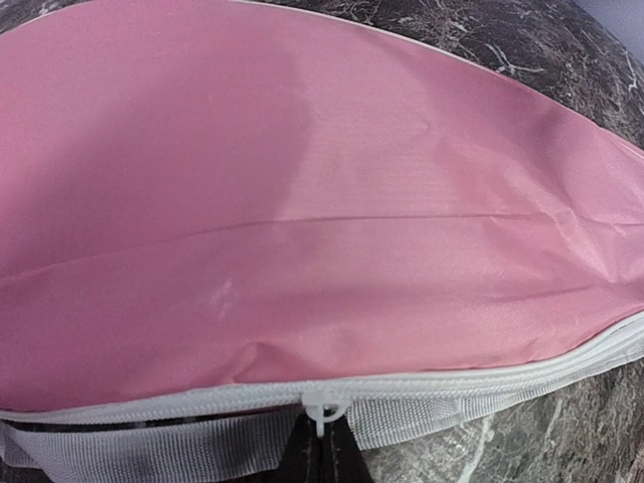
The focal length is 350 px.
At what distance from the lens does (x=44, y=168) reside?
108 mm

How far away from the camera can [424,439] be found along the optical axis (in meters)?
0.100

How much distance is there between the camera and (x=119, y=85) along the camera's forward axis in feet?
0.422

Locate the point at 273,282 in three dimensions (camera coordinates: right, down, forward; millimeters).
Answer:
(-12, 12, 105)

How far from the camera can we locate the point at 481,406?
10.4cm

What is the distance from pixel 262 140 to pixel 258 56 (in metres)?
0.052

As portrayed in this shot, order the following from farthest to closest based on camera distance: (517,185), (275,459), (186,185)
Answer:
(517,185), (186,185), (275,459)

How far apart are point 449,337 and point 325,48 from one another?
5.50 inches

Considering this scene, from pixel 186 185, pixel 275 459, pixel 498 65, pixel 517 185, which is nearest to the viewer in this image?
pixel 275 459

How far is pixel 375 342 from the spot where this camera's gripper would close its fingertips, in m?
0.030

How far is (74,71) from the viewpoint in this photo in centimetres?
13.0

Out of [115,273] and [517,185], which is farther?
[517,185]

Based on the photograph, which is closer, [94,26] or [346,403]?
[346,403]

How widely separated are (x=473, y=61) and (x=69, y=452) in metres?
0.281

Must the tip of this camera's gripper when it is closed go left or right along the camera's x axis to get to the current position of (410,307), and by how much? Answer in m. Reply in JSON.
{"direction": "right", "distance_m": 0.029}

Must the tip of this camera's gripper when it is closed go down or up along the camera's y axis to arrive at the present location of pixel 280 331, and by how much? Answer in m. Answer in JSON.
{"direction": "up", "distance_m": 0.028}

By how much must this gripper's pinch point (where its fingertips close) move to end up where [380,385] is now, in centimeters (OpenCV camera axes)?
(1.8, -1.1, 0.4)

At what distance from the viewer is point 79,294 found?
0.094m

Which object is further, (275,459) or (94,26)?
(94,26)

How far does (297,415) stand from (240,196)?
2.84 inches

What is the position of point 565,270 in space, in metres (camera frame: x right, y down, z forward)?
(0.110, 0.012, 0.123)

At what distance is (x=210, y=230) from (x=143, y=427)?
66 millimetres

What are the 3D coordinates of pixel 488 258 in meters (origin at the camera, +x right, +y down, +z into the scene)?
(0.066, 0.006, 0.119)

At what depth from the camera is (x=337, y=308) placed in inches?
4.13

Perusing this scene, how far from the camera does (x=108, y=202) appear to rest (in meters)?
0.107

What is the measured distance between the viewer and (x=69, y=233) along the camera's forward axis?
3.94 inches

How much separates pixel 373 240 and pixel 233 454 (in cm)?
8.2
